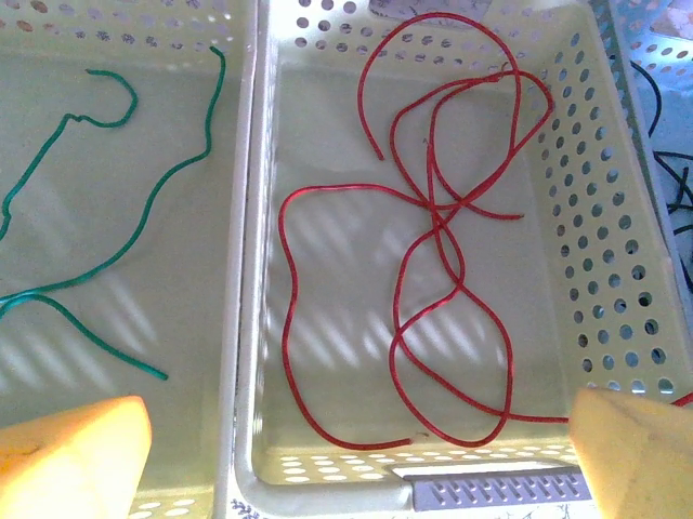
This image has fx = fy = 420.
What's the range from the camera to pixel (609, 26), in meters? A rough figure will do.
0.27 m
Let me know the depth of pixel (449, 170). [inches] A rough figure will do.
12 in
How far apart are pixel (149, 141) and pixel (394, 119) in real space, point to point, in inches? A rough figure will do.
7 in
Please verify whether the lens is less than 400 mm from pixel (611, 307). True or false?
true
